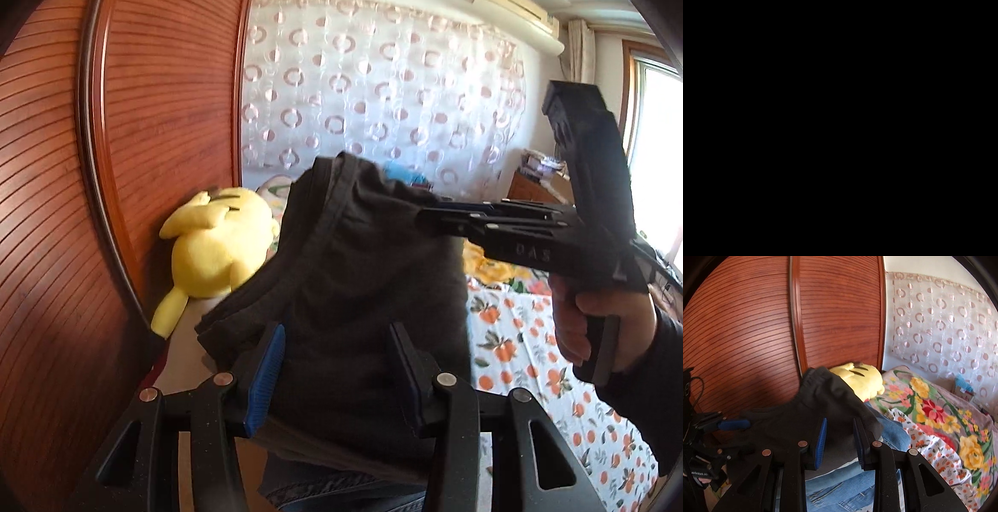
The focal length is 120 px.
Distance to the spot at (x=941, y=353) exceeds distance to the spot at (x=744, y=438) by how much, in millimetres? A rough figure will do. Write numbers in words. one thousand twenty-one millimetres
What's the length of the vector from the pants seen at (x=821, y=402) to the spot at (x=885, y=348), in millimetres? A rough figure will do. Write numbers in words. two thousand twenty-seven millimetres
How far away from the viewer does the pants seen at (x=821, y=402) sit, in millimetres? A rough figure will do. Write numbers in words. one hundred sixty-six millimetres
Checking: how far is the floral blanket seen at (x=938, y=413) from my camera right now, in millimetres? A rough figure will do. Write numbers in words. five hundred ninety-nine millimetres
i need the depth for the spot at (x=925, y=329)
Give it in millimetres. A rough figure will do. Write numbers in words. one thousand two hundred millimetres
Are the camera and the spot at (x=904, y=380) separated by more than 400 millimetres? yes
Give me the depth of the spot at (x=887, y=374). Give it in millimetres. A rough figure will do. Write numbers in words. nine hundred fifty-three millimetres
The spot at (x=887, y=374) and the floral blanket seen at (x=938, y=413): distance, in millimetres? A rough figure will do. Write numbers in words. five hundred twenty-seven millimetres
